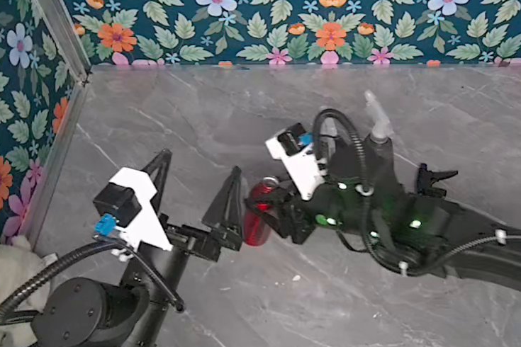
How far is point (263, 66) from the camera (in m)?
1.263
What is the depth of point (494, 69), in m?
1.248
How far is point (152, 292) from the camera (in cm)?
51.4
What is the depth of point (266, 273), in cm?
92.0
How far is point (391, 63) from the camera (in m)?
1.259
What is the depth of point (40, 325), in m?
0.446
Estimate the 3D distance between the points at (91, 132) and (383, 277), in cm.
67.5
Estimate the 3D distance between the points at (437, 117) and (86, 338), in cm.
87.8
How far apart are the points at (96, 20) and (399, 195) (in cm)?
86.1
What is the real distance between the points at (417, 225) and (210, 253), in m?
0.230
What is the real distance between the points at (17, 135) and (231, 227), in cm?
68.5
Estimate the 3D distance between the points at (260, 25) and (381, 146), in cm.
43.0
